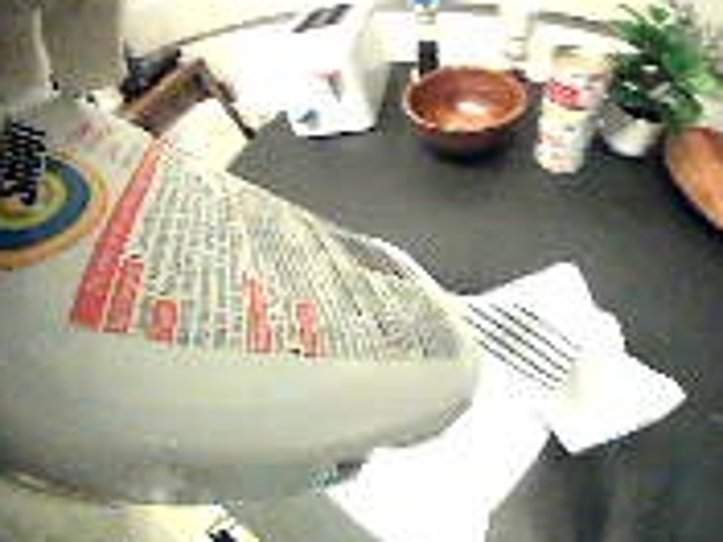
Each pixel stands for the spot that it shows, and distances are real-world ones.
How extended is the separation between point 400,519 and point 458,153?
0.45m

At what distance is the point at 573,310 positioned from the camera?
21.7 centimetres

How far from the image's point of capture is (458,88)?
1.495 ft

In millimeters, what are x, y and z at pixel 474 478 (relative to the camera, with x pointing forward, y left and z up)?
(243, -93, -196)

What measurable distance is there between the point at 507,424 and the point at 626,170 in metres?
0.42

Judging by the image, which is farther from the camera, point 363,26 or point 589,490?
point 363,26

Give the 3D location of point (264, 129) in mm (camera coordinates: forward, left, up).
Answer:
(655, 227, 306)

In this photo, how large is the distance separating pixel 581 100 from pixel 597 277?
0.22 meters

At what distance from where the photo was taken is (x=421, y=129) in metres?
0.39

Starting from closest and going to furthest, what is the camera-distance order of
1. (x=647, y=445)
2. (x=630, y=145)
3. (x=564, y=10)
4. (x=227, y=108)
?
(x=647, y=445) → (x=630, y=145) → (x=564, y=10) → (x=227, y=108)

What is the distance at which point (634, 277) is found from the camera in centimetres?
28.0

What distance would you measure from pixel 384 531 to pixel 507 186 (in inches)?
17.63

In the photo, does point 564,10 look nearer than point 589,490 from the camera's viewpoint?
No

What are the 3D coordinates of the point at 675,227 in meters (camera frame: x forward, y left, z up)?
(0.281, -0.430, 0.058)

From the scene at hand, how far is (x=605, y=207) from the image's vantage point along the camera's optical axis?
33.3 cm

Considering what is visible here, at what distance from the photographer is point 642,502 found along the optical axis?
17.4 centimetres

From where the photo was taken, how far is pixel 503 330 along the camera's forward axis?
240 mm

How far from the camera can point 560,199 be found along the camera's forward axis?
36.2cm

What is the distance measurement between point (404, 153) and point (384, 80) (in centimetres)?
22.9

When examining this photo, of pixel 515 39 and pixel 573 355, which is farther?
pixel 515 39

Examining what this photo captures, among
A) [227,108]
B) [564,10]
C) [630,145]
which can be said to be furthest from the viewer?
[227,108]

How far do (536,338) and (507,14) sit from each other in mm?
456

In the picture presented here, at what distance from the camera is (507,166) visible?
416 millimetres
